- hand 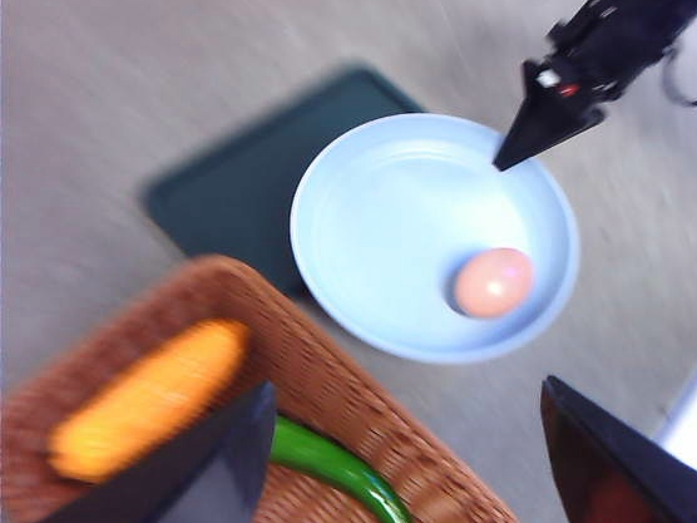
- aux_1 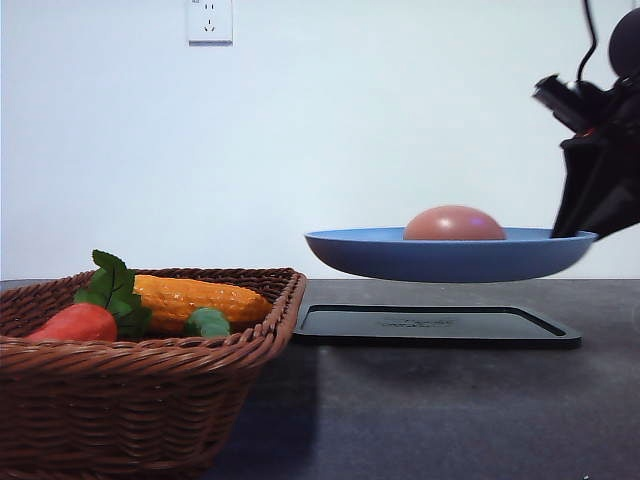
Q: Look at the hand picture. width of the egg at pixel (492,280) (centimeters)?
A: 6.3 cm
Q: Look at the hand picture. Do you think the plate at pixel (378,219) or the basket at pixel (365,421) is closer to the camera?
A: The basket
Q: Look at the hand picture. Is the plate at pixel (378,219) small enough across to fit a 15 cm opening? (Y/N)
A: N
